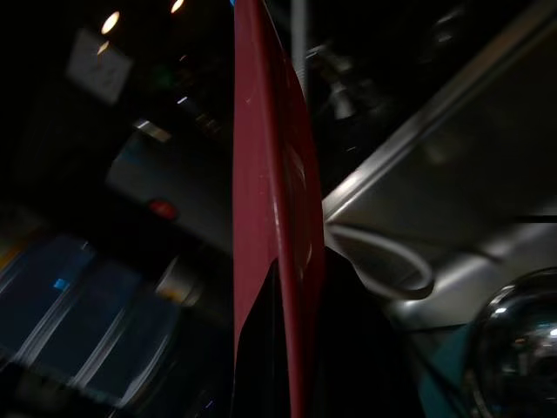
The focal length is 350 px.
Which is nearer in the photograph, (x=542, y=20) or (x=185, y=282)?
(x=542, y=20)

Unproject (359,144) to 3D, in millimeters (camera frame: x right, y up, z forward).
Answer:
(105, 81, 452)

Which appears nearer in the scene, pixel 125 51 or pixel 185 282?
pixel 125 51

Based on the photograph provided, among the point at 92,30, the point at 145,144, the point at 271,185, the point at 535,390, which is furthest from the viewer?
the point at 92,30

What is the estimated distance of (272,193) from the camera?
0.222ft

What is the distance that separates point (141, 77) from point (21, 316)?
0.432 m

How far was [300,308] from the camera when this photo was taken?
2.53 inches

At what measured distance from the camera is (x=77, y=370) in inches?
23.64

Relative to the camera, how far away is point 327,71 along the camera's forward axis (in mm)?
433

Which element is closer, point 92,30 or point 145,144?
point 145,144

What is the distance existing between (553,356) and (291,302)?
0.357 m

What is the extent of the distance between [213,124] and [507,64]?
33.5cm

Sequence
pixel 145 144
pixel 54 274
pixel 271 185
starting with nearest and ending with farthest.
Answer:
pixel 271 185, pixel 145 144, pixel 54 274

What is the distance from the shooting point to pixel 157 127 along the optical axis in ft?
1.174

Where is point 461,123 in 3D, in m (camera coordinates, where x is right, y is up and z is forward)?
(0.195, 0.089, 0.370)

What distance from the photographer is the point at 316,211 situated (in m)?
0.084

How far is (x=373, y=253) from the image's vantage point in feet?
1.548

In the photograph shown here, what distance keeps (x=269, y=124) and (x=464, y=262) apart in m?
0.461

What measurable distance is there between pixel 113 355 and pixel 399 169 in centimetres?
57.5

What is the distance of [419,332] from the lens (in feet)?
1.552

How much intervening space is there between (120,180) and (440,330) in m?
0.455

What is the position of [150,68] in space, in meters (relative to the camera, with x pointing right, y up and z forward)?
(-0.185, 0.200, 0.504)

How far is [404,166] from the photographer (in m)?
0.411
